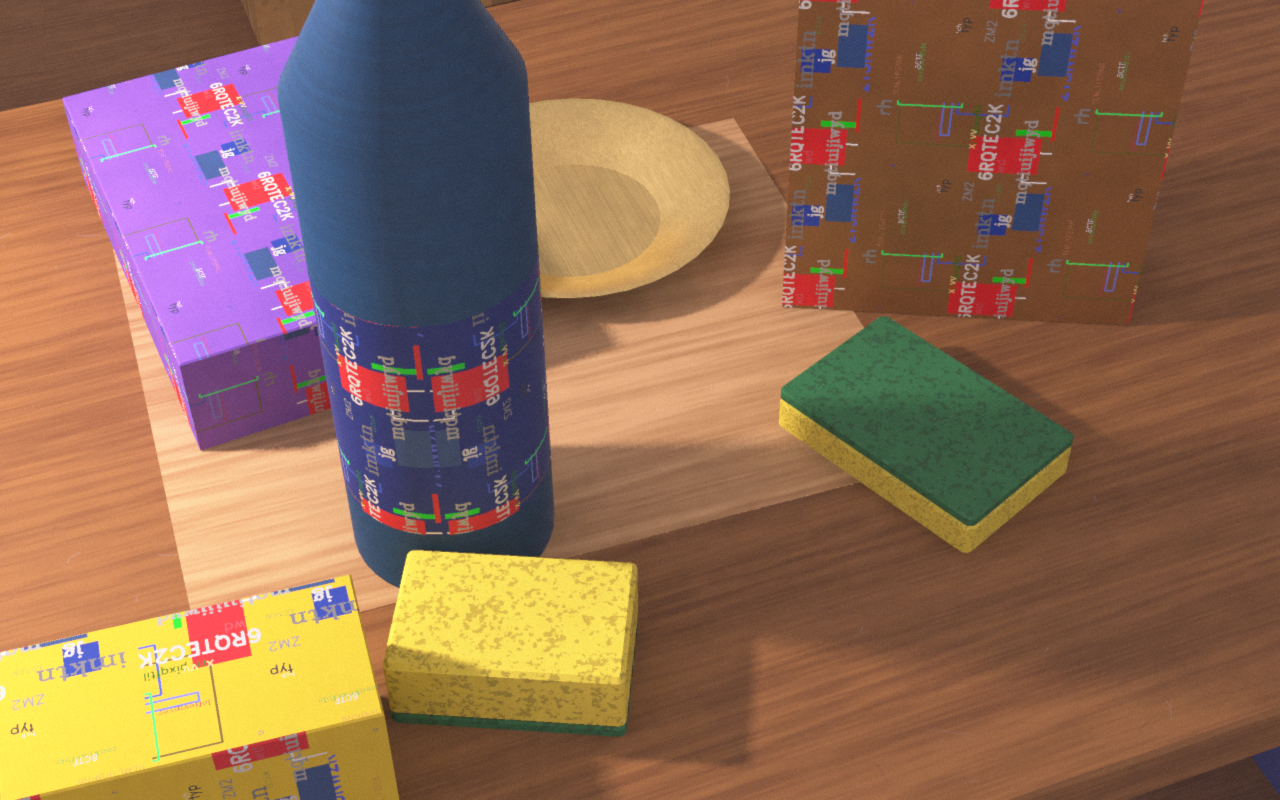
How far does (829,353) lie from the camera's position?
0.874 metres

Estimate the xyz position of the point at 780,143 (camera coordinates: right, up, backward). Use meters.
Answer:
(0.076, 0.138, -1.027)

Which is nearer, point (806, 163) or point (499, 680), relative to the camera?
point (499, 680)

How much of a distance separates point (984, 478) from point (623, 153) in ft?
0.969

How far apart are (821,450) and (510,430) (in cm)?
17.0

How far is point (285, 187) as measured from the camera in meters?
0.916

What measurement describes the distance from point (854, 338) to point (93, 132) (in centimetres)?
39.1

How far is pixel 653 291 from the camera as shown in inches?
37.10

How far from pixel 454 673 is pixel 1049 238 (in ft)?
1.159

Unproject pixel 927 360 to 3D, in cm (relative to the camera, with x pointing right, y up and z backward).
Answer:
(13.1, 1.8, -87.0)

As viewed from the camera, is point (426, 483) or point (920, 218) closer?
point (426, 483)

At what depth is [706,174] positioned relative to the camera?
38.55 inches

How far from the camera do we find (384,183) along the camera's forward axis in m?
0.649

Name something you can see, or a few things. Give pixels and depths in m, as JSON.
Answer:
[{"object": "sponge", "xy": [925, 432], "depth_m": 0.838}]

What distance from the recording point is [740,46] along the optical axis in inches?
42.99

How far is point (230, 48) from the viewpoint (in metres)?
2.469

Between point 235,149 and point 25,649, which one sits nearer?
point 25,649

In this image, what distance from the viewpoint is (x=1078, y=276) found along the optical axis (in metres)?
0.902
